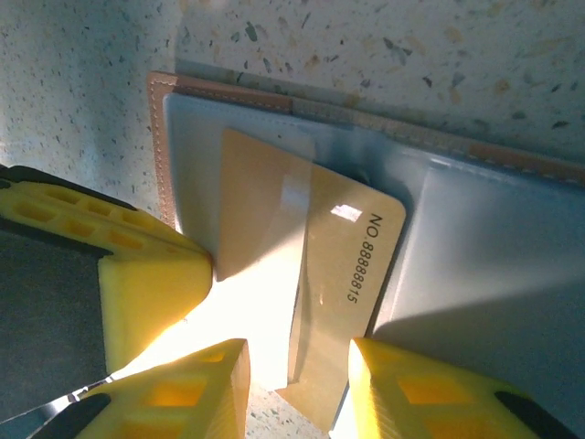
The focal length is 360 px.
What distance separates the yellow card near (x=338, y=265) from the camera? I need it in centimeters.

9.1

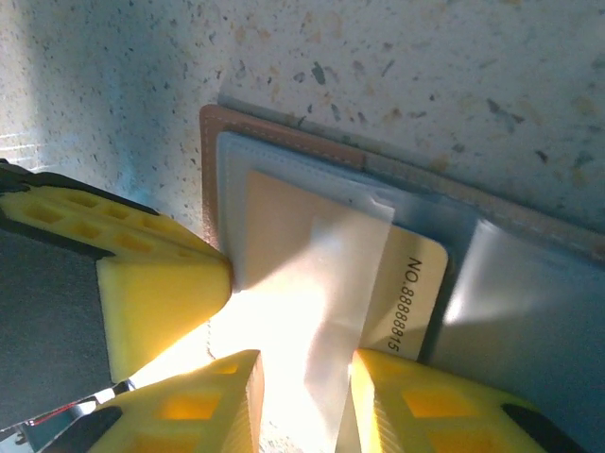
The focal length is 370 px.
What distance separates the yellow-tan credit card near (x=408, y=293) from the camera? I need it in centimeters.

7.6

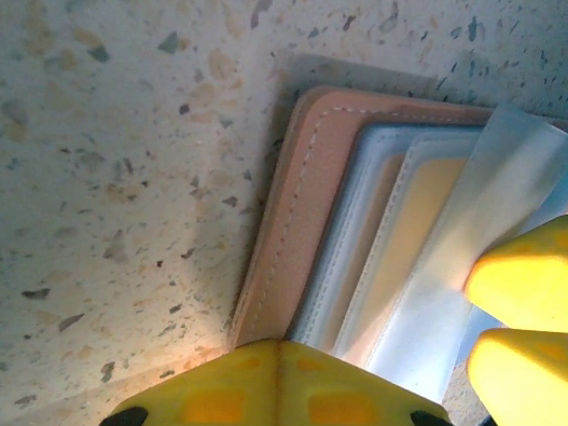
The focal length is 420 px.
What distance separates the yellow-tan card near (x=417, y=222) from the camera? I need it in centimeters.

9.5

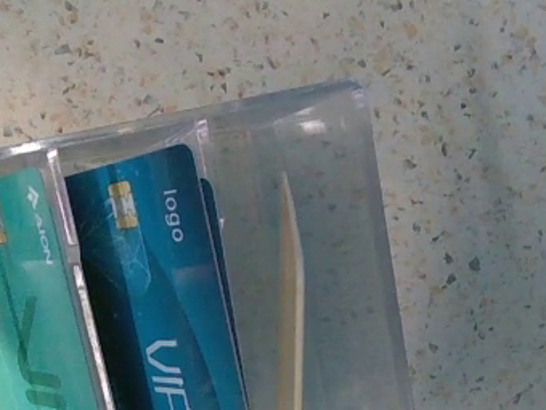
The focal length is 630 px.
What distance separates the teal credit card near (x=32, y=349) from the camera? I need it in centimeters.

15.9

